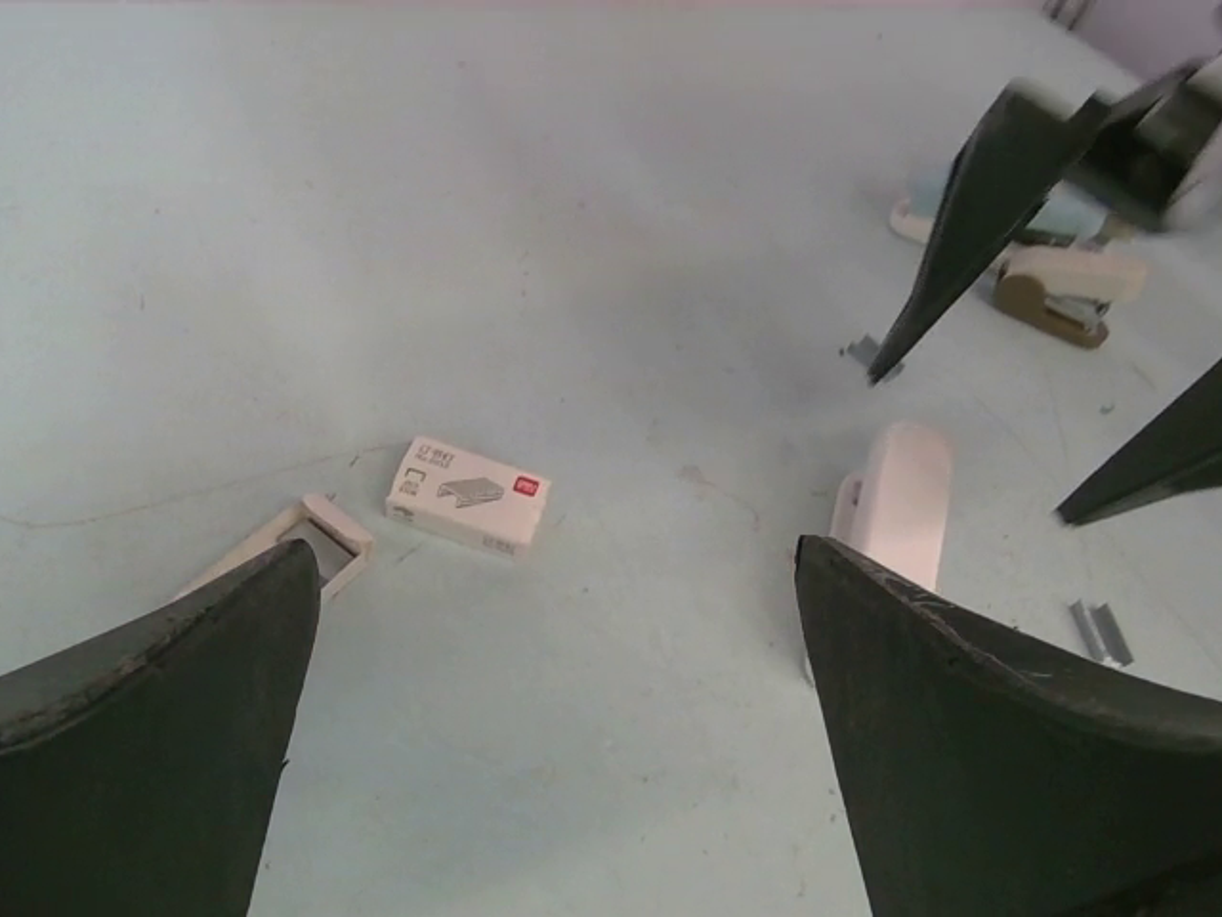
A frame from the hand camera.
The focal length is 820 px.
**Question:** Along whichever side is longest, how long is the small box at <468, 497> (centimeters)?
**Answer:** About 5.5 cm

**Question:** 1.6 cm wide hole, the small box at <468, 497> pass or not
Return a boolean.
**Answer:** False

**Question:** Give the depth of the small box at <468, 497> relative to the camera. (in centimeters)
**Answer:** About 29.7 cm

